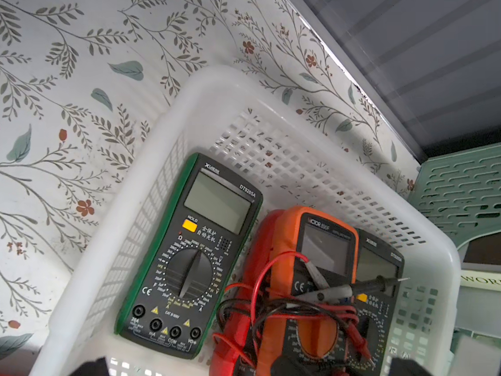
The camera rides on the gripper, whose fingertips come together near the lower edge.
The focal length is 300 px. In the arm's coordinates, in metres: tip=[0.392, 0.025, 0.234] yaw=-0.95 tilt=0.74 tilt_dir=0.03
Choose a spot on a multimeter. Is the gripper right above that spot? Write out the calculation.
Multimeter: pixel (166, 313)
Spot straight below the gripper: (149, 294)
Offset right in the image ~ 0.016 m
Offset up in the image ~ -0.016 m
Image right, in the arm's axes = (cos(yaw), sin(yaw)) = (cos(-0.95), sin(-0.95)) = (0.582, -0.813)
Image up, in the arm's axes = (-sin(yaw), cos(yaw)) = (0.813, 0.582)
Move = offset right * image right + offset up * image up = 0.016 * (0.582, -0.813) + (-0.016) * (0.813, 0.582) = (-0.004, -0.022) m
Goal = tip + move = (0.392, 0.025) + (-0.004, -0.022) = (0.388, 0.003) m
Length of the move = sqrt((-0.004)**2 + (-0.022)**2) = 0.022 m
Lined up (within 0.02 m)? 0.022 >= 0.02, so no
